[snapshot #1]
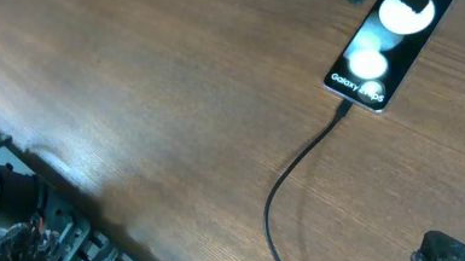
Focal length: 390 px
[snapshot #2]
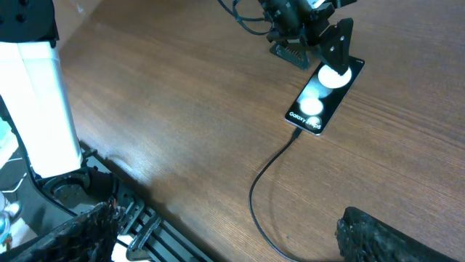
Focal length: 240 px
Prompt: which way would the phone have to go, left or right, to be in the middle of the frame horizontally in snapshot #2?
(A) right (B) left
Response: B

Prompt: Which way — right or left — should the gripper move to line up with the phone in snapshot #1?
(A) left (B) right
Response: B

